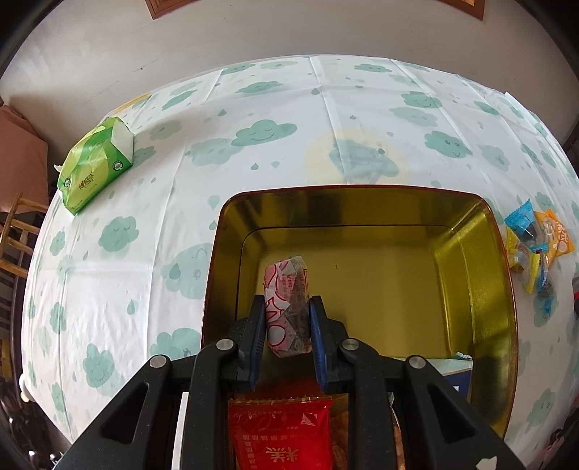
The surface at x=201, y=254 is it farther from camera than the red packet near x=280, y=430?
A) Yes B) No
A
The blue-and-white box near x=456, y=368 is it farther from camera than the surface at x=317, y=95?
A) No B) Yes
A
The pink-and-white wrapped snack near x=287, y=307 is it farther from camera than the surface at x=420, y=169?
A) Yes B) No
B
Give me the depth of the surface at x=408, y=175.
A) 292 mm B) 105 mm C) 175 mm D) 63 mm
C
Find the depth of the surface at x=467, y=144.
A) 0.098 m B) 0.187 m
B
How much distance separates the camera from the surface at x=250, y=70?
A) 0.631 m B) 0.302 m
B
